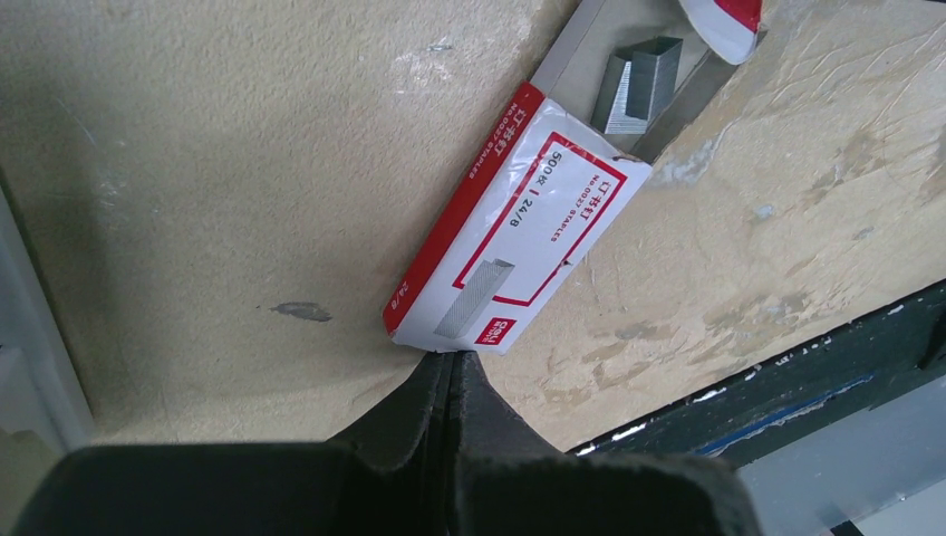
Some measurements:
Report the longest visible dimension of the red-and-white box.

Approximately 0.068 m

